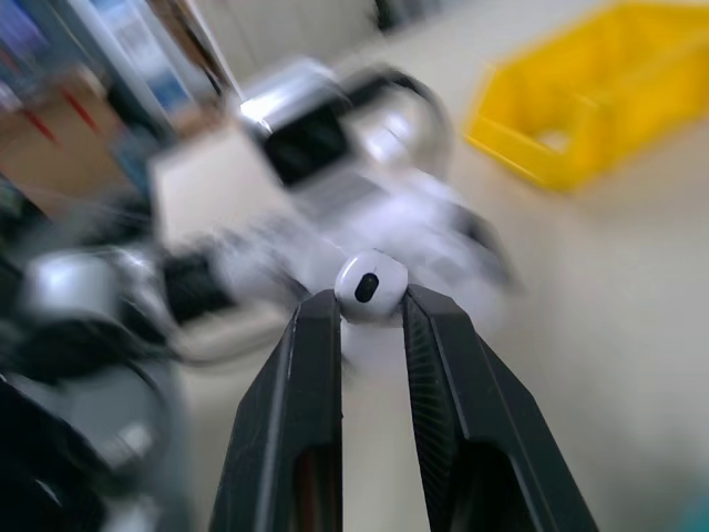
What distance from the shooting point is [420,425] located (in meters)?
0.073

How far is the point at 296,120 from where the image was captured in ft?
0.642

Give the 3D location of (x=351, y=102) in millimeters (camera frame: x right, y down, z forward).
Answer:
(2, -75, 201)

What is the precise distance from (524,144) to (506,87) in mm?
74

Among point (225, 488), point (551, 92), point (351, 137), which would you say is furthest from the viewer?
point (551, 92)

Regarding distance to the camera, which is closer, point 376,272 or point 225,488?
point 225,488

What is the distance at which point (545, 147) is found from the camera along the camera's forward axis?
331 mm

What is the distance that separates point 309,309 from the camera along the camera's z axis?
83mm

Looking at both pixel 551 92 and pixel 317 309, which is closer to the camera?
pixel 317 309

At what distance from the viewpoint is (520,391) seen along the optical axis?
65mm

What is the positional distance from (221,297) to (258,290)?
27 mm

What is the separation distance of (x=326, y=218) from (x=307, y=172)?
2.5 cm

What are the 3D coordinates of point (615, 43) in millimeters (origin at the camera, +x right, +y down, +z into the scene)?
(251, -207, 404)

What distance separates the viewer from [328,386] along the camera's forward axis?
63 millimetres

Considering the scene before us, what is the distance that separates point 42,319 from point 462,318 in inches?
10.87

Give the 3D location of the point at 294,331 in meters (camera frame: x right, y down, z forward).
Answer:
(-0.009, 0.011, 0.075)

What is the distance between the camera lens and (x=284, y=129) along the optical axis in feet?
0.641

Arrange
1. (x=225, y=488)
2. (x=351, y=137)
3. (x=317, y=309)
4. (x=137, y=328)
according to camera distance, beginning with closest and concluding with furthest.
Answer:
(x=225, y=488)
(x=317, y=309)
(x=351, y=137)
(x=137, y=328)

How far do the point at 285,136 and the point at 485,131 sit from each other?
25.1cm

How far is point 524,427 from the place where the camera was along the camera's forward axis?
2.38 inches

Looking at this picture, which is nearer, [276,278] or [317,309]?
[317,309]

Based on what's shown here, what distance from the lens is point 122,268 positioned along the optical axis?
0.291m
